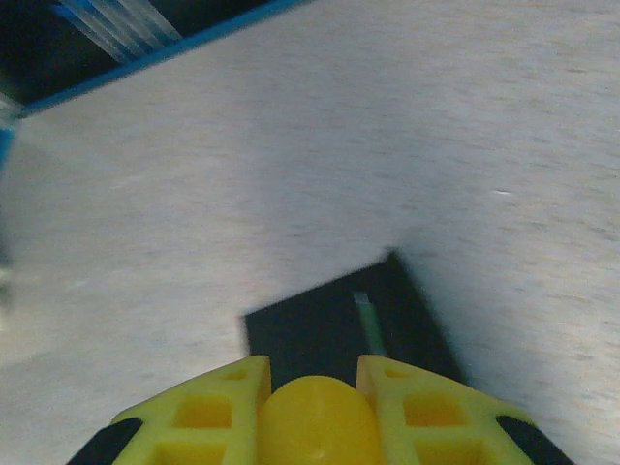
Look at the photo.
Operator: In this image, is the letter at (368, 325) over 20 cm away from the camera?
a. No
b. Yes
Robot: b.
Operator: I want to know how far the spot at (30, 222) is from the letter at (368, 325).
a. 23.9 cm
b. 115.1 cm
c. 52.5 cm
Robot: c.
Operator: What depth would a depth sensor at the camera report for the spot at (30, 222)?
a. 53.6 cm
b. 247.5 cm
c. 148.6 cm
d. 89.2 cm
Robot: a.
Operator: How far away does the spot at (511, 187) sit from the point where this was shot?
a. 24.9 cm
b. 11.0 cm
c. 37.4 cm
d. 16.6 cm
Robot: a.
